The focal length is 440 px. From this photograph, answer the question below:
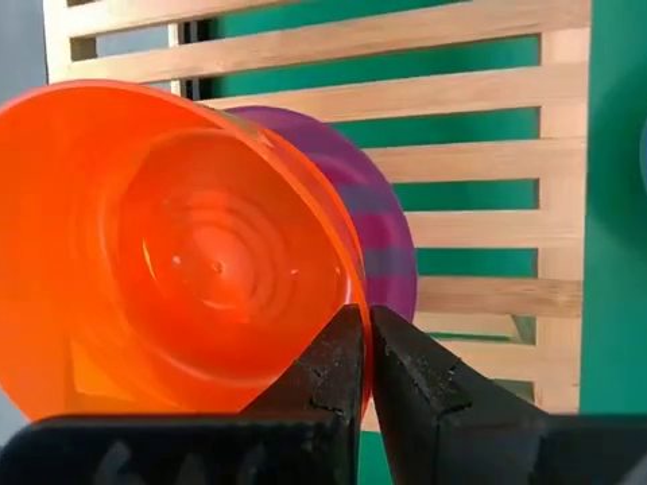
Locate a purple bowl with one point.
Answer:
[383, 231]

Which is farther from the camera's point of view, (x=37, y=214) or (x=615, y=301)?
(x=615, y=301)

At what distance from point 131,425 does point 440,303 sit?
16.0 cm

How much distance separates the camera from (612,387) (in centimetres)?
32.2

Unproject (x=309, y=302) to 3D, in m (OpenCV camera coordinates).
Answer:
(-0.005, 0.020, 0.145)

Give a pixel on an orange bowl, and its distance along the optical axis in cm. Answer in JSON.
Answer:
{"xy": [147, 256], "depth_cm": 15.3}

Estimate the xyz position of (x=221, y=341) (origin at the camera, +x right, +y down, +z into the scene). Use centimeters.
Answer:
(-3.6, 3.5, 15.3)

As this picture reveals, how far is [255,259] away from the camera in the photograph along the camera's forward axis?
0.148 metres

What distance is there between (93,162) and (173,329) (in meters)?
0.061

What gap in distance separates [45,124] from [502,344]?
0.174 metres

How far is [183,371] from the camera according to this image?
15.2cm

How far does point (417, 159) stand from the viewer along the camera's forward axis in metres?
0.178

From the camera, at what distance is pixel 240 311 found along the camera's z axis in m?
0.152

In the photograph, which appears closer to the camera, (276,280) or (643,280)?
(276,280)

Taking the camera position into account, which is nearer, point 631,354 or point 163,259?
point 163,259

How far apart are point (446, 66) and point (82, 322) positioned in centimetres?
28.7

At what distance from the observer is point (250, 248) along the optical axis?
148 millimetres

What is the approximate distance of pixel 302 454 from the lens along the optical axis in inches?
1.40

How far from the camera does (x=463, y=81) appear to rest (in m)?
0.171
